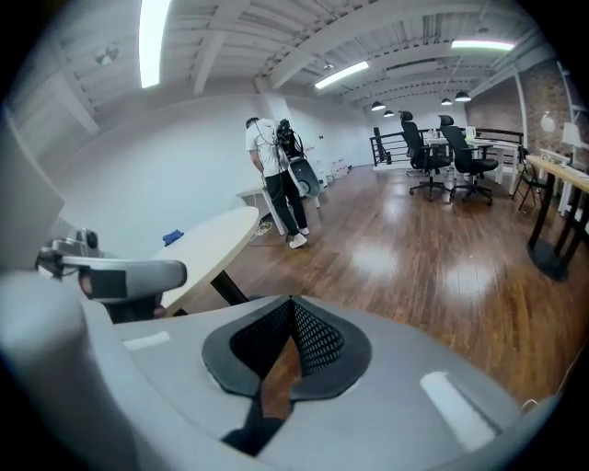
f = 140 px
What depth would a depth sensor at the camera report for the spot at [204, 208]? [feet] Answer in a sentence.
The spot at [204, 208] is at a depth of 6.0 ft.
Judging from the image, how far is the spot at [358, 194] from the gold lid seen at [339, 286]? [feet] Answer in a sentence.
There isn't a gold lid in this view.
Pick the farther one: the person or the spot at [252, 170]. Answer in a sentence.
Of the person and the spot at [252, 170], the one with the larger depth is the spot at [252, 170].
